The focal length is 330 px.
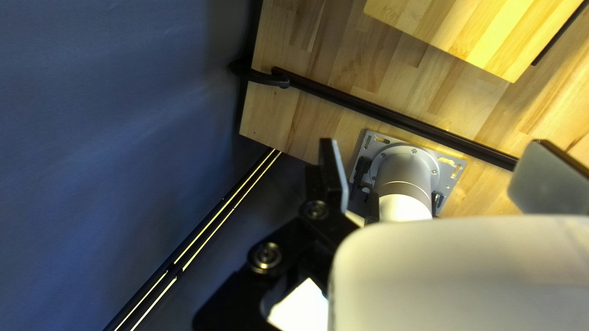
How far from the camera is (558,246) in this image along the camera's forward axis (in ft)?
0.229

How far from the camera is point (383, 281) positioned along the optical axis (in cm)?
6.5

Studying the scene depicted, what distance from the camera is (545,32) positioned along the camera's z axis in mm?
333

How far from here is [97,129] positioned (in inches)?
14.59

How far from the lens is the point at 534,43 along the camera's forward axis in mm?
340

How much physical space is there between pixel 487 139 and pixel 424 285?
1.907 ft

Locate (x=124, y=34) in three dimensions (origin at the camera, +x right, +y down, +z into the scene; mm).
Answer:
(-182, -135, 355)

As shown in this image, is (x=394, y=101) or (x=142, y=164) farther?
(x=394, y=101)

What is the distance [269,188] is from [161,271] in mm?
393

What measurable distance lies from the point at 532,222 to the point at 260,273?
0.069 metres

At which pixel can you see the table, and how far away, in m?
[322,60], 0.580 m

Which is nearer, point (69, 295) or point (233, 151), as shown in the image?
point (69, 295)

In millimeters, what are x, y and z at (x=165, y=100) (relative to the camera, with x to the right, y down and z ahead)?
(-181, -82, 466)

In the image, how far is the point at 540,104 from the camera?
1.650ft

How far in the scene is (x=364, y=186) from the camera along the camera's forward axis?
65.4 cm

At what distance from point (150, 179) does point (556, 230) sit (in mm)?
516

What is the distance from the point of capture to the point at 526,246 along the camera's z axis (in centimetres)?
7.0

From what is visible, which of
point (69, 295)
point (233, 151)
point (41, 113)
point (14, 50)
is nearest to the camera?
point (14, 50)
